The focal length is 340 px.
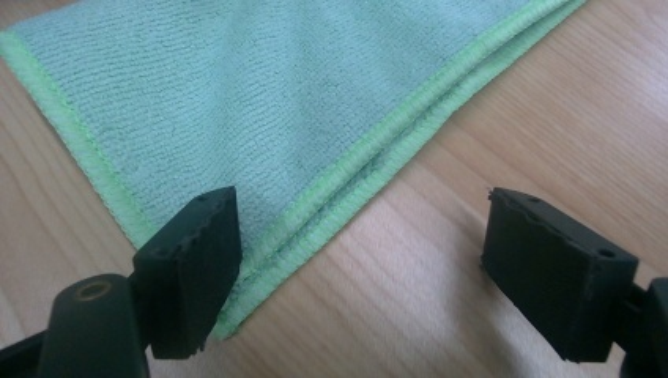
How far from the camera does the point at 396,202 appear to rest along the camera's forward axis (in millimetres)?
110

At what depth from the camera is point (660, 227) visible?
0.106 metres

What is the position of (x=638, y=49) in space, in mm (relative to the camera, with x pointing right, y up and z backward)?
(121, 55, -134)

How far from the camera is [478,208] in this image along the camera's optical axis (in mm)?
109

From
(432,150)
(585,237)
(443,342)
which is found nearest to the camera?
(585,237)

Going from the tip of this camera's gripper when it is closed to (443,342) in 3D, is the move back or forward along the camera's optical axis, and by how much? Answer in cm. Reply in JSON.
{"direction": "back", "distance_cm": 1.8}

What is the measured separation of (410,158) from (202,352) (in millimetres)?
85

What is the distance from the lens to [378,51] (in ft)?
0.413

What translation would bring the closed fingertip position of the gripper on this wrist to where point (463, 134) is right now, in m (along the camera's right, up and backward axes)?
(0.037, 0.025, -0.008)

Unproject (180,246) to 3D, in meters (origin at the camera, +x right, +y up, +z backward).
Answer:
(-0.027, -0.010, -0.061)

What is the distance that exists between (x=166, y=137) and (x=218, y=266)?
0.053 metres

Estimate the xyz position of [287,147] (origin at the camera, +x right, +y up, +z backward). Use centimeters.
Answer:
(-1.5, 1.3, -11.1)

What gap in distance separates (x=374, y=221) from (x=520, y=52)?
9.0 cm

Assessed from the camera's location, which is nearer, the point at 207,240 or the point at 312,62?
the point at 207,240

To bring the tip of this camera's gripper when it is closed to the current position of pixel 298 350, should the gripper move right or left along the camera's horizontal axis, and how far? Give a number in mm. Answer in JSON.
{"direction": "left", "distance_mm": 18}

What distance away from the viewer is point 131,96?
4.53 inches

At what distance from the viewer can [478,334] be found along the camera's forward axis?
9.5 cm

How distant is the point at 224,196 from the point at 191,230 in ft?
0.053

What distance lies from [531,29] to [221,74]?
0.399ft

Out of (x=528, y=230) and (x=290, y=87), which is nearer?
(x=528, y=230)

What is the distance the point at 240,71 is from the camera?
0.398ft

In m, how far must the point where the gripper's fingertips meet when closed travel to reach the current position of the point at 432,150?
0.032

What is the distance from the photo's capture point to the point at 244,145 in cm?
11.0

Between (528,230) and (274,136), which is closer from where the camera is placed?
(528,230)

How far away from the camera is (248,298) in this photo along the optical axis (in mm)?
97

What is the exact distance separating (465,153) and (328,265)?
60 millimetres

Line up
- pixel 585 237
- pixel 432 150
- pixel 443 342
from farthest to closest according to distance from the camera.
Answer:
pixel 432 150
pixel 443 342
pixel 585 237
